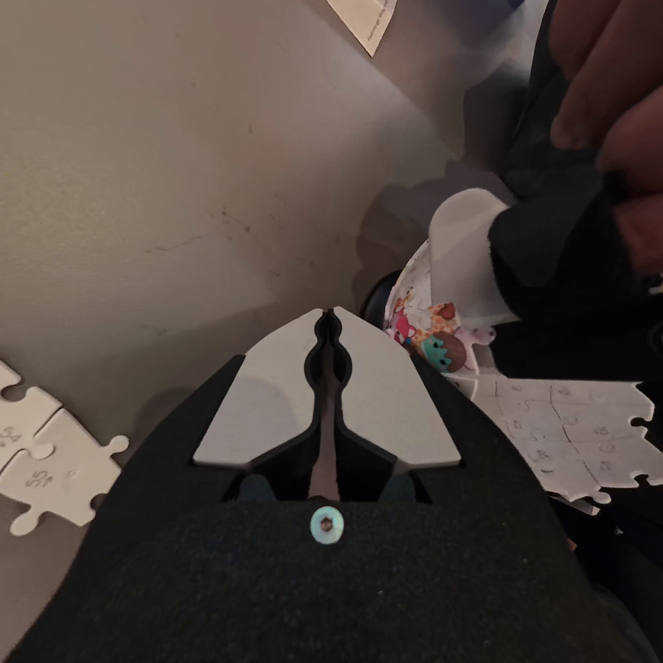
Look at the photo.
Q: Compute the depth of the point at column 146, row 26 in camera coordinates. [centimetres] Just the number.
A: 10.4
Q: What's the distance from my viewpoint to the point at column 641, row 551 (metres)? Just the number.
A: 0.284
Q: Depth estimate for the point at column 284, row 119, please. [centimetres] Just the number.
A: 13.4
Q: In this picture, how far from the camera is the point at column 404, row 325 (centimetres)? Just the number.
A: 10.9
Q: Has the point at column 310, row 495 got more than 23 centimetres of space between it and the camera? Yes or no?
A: no
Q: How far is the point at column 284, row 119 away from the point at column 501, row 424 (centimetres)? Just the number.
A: 19.9
